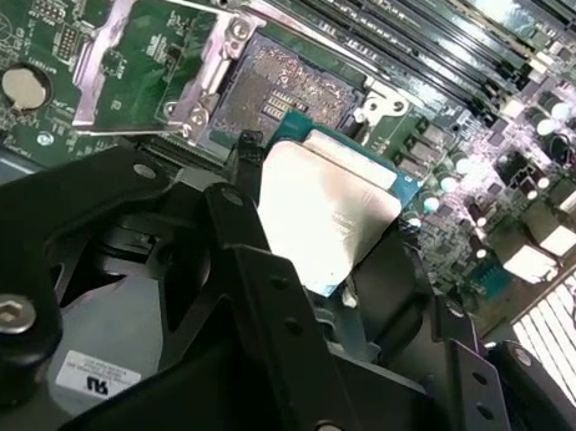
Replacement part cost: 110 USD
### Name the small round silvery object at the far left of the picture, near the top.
A coin cell battery

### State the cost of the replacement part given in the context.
The replacement part costs 110 USD.

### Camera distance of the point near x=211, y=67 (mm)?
228 mm

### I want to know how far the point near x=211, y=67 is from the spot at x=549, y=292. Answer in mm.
205 mm

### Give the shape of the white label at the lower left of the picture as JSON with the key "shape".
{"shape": "rectangular"}

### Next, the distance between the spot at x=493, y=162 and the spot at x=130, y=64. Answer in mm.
186 mm

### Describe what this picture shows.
A black robotic gripper holds a computer processor with a silvery metal lid near an open socket on a green motherboard.

